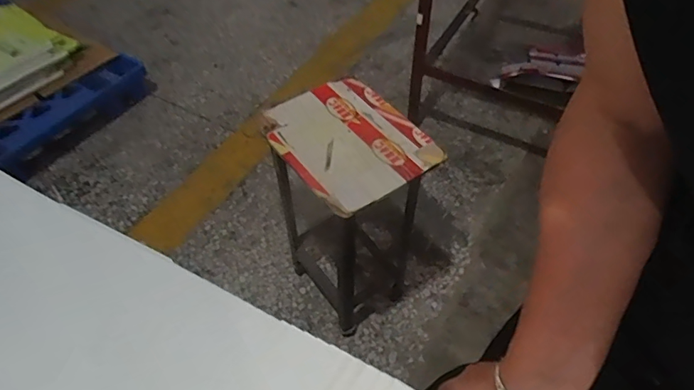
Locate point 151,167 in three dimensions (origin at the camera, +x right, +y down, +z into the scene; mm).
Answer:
(-621, -87, 1477)

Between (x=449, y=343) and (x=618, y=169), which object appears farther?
(x=449, y=343)

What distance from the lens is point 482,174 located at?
1467mm

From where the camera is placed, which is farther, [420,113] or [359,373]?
[420,113]

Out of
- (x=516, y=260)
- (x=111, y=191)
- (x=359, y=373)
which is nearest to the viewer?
(x=359, y=373)

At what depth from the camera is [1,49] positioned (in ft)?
4.888

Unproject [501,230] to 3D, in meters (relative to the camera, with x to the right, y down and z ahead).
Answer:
(0.440, 0.100, 1.326)

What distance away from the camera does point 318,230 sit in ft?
3.971

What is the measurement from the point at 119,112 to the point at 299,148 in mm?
1189

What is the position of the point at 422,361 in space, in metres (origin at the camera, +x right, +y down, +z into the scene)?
(0.180, 0.395, 1.110)

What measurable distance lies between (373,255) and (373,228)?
7.5cm

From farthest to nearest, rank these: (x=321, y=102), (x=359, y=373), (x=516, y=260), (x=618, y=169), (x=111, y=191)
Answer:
(x=111, y=191)
(x=516, y=260)
(x=321, y=102)
(x=359, y=373)
(x=618, y=169)

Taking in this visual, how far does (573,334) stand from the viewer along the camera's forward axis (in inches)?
13.07

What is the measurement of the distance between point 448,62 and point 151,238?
122.5 centimetres

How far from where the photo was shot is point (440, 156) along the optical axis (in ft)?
2.622

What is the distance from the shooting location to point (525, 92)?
1.659 metres

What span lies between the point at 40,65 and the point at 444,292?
152.1 centimetres

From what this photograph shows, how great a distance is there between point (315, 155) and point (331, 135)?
56 millimetres

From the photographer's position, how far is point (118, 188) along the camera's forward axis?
143.4 cm

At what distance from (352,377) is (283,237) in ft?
3.136

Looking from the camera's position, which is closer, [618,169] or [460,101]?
[618,169]

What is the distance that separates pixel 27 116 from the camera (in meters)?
1.549

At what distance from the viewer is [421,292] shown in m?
1.219
